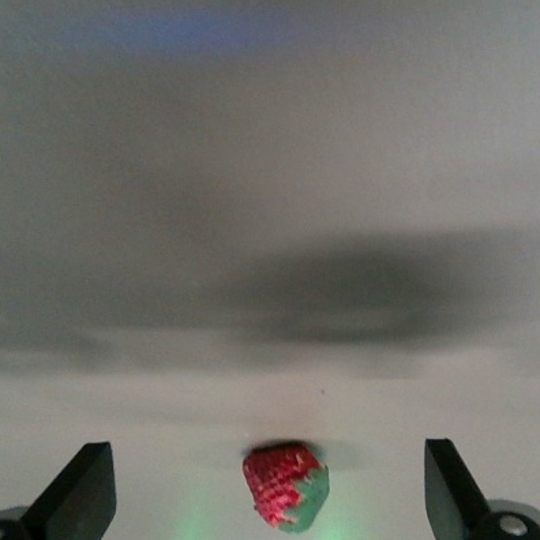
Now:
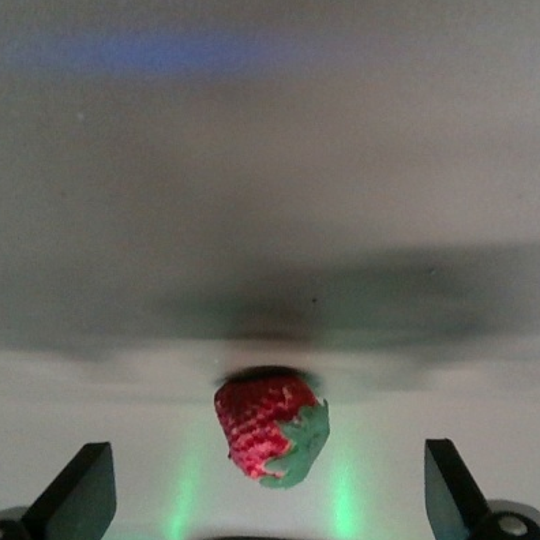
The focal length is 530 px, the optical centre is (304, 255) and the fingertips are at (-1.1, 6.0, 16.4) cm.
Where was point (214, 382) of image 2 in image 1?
[241, 452]
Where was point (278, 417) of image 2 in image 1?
[293, 477]
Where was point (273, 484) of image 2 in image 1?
[288, 529]
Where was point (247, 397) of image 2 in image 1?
[269, 462]
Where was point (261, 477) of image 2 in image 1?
[279, 523]
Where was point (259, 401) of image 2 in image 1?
[279, 465]
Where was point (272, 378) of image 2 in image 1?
[287, 447]
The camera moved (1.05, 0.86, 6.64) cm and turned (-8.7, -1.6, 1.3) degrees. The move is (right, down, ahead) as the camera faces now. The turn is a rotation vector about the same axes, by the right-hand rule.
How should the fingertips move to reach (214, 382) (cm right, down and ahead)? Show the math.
In image 1: (241, 452)
Lens distortion: small
Without the rotation = (241, 452) rotated by (8.7, 1.6, -1.3) degrees = (262, 365)
Disparity in x = 262 - 214 = 48 px
Pixels from centre = 262 - 304 = -42 px
Depth = (focal length × move right - pixels from centre × move ahead) / disparity = (530 × 1.05 - (-42) × 6.64) / 48 = (556.5 - (-278.88)) / 48 = 835.38 / 48 = 17.4 cm
Right of the camera = (x - centre x) × depth / focal length = (214 - 304) × 17.4 / 530 = -3.0 cm
Down from the camera = (y - centre y) × depth / focal length = (382 - 255) × 17.4 / 530 = 4.2 cm
Offset = (right, down, depth) - fingertips = (-3.0, 4.2, 17.4) - (-1.1, 6.0, 16.4) = (-1.9, -1.8, 1.0) cm
Would closing now pinch that exact spot? maybe
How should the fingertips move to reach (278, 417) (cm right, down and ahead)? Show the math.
In image 1: (293, 477)
Lens distortion: small
Without the rotation = (293, 477) rotated by (8.7, 1.6, -1.3) degrees = (312, 387)
Disparity in x = 312 - 278 = 34 px
Pixels from centre = 312 - 304 = 8 px
Depth = (focal length × move right - pixels from centre × move ahead) / disparity = (530 × 1.05 - 8 × 6.64) / 34 = (556.5 - 53.12) / 34 = 503.38 / 34 = 14.8 cm
Right of the camera = (x - centre x) × depth / focal length = (278 - 304) × 14.8 / 530 = -0.7 cm
Down from the camera = (y - centre y) × depth / focal length = (417 - 255) × 14.8 / 530 = 4.5 cm
Offset = (right, down, depth) - fingertips = (-0.7, 4.5, 14.8) - (-1.1, 6.0, 16.4) = (0.4, -1.5, -1.6) cm
Would closing now pinch that exact spot? maybe
